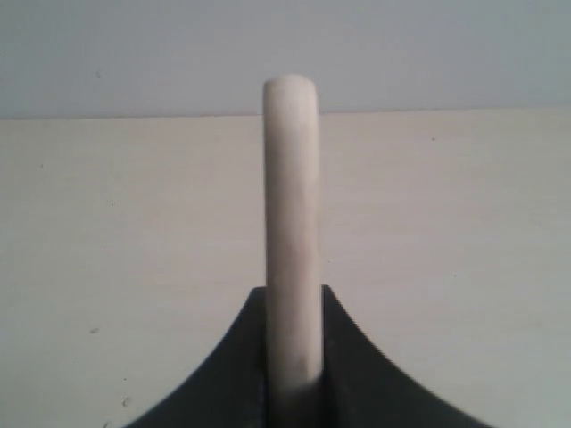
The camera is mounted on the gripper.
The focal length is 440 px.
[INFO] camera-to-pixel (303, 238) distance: 78mm
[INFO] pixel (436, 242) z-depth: 306mm
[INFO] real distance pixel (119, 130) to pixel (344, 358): 385mm
